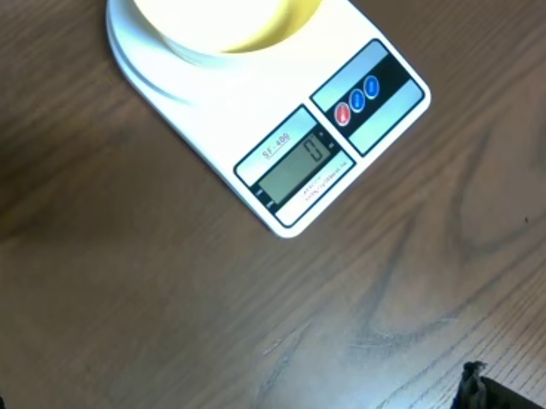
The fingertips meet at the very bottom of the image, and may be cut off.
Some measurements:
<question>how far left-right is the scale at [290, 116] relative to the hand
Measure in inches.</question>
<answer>Right by 1.6 in</answer>
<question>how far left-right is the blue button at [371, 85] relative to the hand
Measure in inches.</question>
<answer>Right by 3.9 in</answer>
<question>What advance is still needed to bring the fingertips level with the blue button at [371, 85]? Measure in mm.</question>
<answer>274 mm</answer>
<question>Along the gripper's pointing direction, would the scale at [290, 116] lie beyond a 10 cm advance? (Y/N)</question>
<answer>Y</answer>
